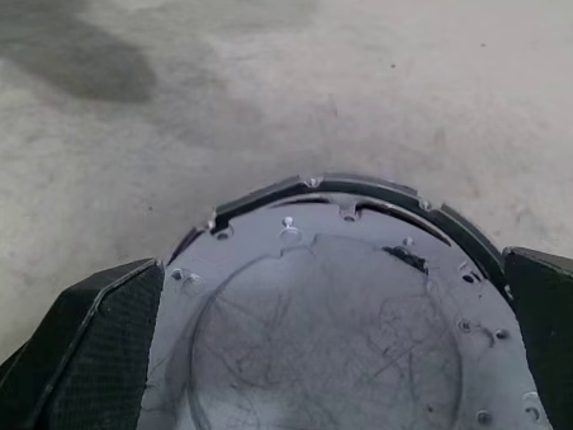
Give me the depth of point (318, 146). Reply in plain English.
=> Roughly 16.7 cm.
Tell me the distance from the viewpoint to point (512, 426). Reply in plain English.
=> Somewhere near 9.6 cm.
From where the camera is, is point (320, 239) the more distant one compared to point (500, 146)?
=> Nope
